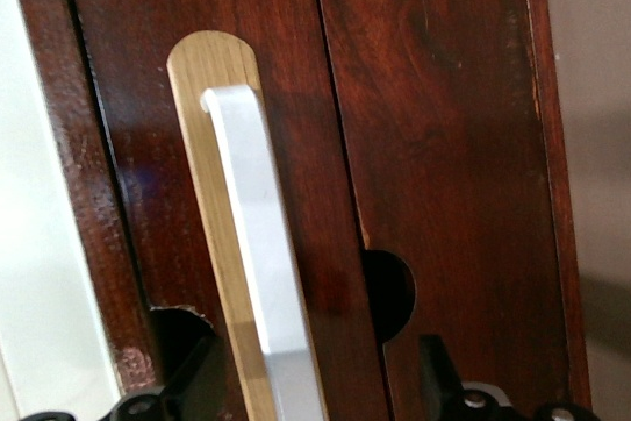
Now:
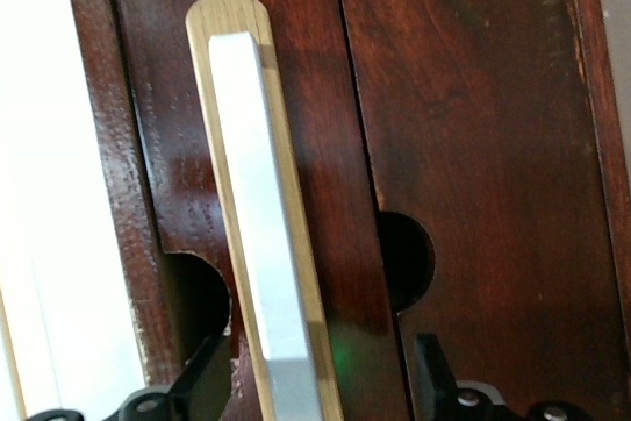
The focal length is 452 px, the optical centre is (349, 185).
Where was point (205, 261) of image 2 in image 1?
[193, 313]
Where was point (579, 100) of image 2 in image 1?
[535, 136]
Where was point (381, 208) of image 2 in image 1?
[367, 247]
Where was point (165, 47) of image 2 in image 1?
[143, 90]
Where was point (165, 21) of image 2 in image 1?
[142, 62]
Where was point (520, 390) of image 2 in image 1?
hidden
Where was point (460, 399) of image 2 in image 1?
on the gripper
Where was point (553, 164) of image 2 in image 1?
[514, 195]
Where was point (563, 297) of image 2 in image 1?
[520, 311]
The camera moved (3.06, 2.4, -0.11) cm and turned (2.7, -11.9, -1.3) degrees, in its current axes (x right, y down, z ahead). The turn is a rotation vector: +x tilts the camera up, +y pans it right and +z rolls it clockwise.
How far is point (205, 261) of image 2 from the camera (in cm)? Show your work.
Same point in image 1: (193, 313)
Lens distortion: small
With the camera's turn undone = (193, 313) rotated by (-2.7, 11.9, 1.3) degrees = (288, 327)
Parallax in x = 288 - 205 = 83 px
Pixels from centre = 288 - 349 = -61 px
Depth = (focal length * move right - pixels from centre * move ahead) / parallax = (452 * 3.06 - (-61) * (-0.11)) / 83 = (1383.12 - 6.71) / 83 = 1376.41 / 83 = 16.6 cm
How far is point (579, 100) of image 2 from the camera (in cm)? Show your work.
Same point in image 1: (535, 136)
Lens distortion: small
With the camera's turn undone = (535, 136) rotated by (-2.7, 11.9, 1.3) degrees = (657, 159)
Parallax in x = 657 - 579 = 78 px
Pixels from centre = 657 - 349 = 308 px
Depth = (focal length * move right - pixels from centre * move ahead) / parallax = (452 * 3.06 - 308 * (-0.11)) / 78 = (1383.12 - (-33.88)) / 78 = 1417 / 78 = 18.2 cm
